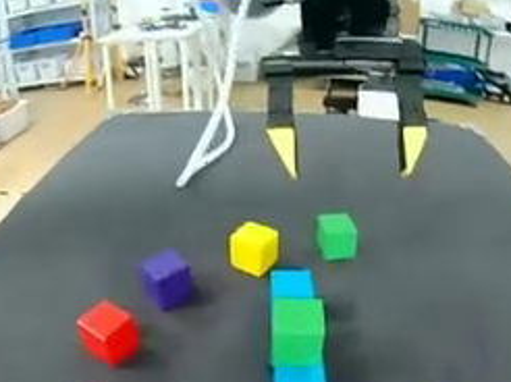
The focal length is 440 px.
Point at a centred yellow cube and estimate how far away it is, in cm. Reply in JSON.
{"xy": [254, 243], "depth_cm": 36.8}
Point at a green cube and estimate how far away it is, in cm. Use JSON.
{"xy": [296, 316], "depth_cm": 25.4}
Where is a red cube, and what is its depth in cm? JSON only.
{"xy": [106, 326], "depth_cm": 28.0}
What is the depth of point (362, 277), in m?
0.381
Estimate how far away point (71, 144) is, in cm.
266.8
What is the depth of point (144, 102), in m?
3.361
